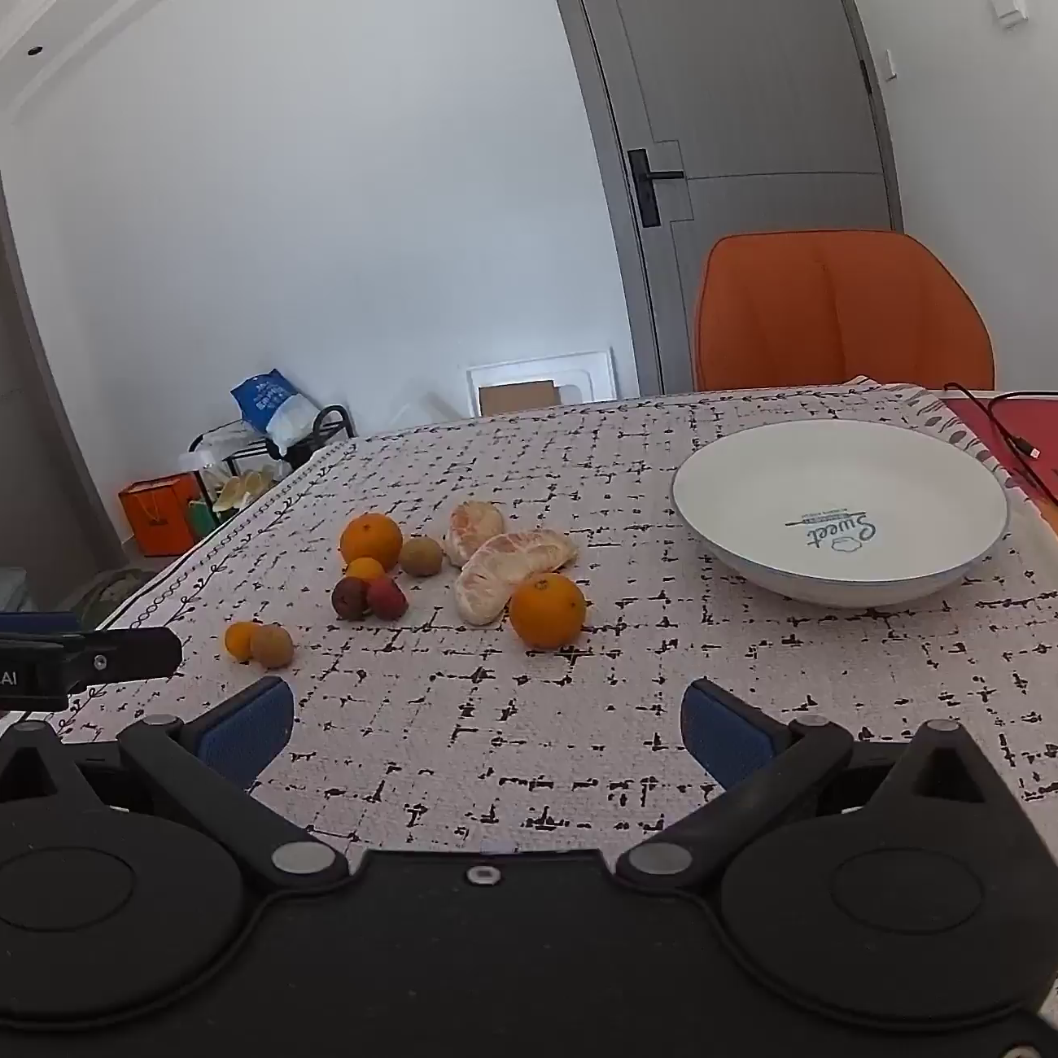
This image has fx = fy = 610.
width of the orange at column 549, row 608: 3.8 cm.
depth reading for the orange at column 549, row 608: 29.0 cm.
range the orange at column 549, row 608 to the white bowl at column 830, row 512: 19.9 cm.
